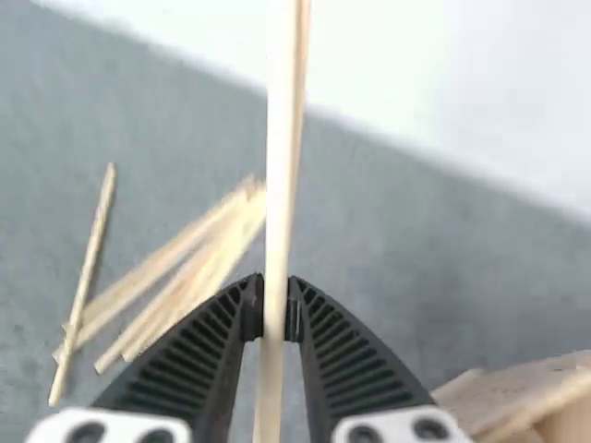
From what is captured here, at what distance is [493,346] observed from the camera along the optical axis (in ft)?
1.166

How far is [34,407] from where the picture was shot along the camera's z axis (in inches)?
11.55

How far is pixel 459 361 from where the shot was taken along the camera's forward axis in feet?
1.136

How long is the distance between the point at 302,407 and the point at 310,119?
0.883 feet

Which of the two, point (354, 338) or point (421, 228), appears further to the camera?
point (421, 228)

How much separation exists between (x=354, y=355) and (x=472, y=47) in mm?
287

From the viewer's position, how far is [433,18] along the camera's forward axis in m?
0.302

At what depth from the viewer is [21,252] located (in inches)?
13.20

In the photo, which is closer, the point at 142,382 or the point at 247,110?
the point at 142,382

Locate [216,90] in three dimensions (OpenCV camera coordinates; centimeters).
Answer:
(-9.0, -13.3, 42.4)

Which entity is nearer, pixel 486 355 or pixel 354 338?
pixel 354 338

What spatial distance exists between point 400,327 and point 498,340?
3.38 inches

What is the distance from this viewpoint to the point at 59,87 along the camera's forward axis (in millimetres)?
399

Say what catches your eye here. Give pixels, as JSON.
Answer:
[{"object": "chopstick", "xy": [284, 138]}]

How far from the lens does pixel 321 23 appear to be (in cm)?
34.3

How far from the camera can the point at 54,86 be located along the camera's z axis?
39.9cm

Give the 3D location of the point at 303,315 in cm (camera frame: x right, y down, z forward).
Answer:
(-0.1, 2.5, 11.3)

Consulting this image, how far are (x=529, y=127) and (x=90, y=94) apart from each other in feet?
1.303
